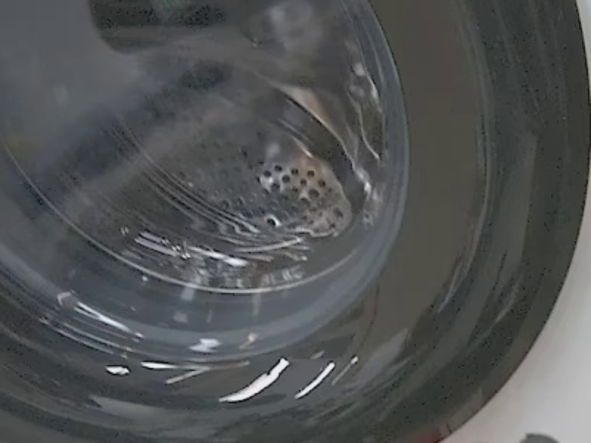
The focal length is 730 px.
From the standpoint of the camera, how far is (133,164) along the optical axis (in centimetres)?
51.3

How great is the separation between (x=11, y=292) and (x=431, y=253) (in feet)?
0.923

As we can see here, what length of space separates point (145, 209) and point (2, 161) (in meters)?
0.086

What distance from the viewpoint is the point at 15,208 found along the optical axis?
0.529 m

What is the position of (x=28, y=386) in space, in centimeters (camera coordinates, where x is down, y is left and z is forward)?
(11.0, 16.9, 51.9)

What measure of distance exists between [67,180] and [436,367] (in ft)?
0.872

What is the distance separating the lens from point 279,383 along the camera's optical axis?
0.474 m

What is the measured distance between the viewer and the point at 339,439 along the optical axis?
0.470 m

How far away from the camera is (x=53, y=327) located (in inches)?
20.66

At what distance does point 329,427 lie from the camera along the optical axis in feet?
1.537

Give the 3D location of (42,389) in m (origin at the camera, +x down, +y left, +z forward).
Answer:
(0.112, 0.160, 0.518)

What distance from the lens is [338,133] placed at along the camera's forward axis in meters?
0.447

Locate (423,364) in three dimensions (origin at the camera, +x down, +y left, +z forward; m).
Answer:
(0.087, -0.076, 0.436)

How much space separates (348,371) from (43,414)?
0.206 metres

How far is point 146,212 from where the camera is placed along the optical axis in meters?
0.522

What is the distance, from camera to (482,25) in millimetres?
348

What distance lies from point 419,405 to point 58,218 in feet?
0.869

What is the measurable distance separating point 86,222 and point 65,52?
4.24 inches
